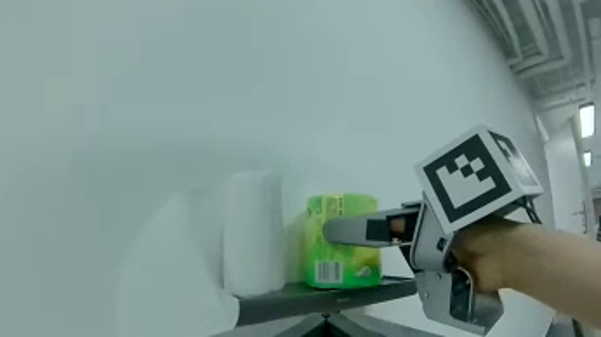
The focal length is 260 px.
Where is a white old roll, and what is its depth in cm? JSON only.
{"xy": [254, 244], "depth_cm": 22.4}
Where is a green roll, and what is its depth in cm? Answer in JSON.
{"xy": [330, 266], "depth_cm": 26.8}
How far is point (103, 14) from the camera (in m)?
0.220
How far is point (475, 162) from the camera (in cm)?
18.9
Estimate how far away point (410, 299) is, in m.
0.462
